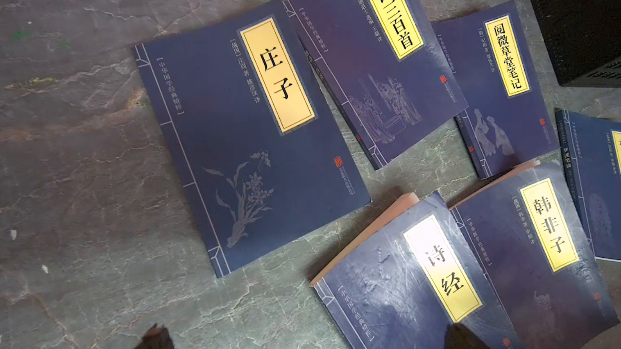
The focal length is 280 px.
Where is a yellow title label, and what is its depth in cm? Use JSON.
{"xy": [273, 64], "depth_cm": 24.0}
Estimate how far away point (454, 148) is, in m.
0.317
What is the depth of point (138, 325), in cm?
19.0
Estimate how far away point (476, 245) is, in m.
0.284
